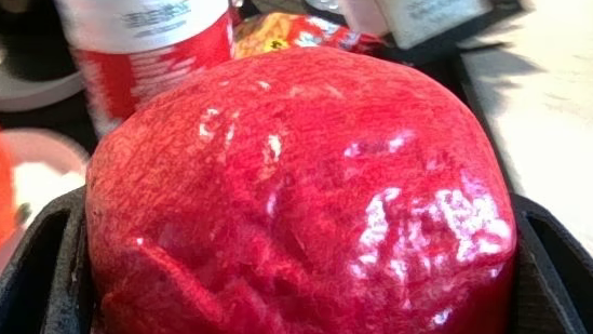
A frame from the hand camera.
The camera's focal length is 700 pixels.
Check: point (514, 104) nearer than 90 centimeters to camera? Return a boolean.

true

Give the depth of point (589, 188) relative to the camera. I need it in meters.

around 0.353 meters

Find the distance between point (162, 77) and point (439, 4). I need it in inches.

around 8.0 inches

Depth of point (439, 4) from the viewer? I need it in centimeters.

around 42.6 centimeters

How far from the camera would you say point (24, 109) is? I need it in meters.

around 0.427 meters

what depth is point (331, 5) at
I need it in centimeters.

around 45.5 centimeters

